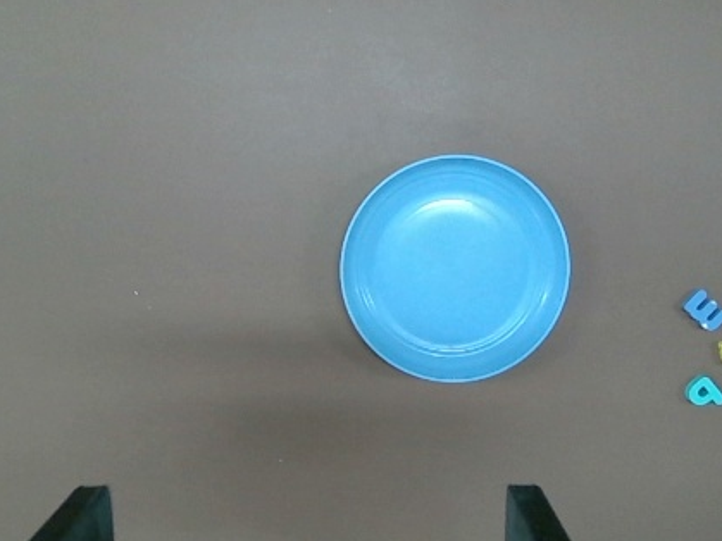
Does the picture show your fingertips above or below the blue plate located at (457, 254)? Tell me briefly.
In the picture, the fingertips are below the blue plate located at (457, 254).
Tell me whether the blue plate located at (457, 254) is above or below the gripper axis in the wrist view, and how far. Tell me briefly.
Jog 2.0 cm up.
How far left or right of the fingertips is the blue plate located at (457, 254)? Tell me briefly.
10.1 cm to the right, approximately.
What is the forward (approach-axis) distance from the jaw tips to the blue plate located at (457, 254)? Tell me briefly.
42.8 cm in the pointing direction.
